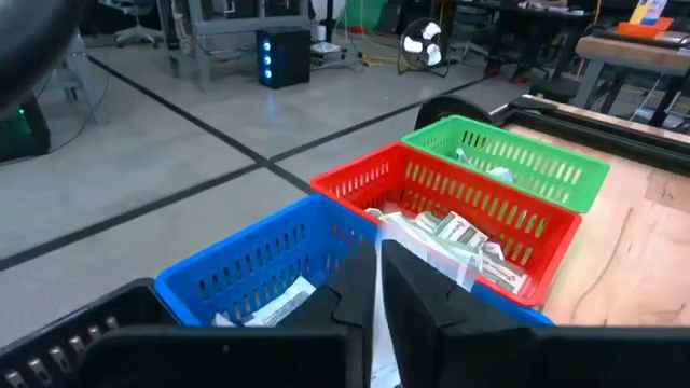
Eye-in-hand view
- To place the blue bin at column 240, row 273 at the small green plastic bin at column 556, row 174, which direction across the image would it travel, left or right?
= right
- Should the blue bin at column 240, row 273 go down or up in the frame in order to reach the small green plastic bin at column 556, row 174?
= up
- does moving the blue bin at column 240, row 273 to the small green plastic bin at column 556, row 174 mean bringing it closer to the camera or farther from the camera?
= farther
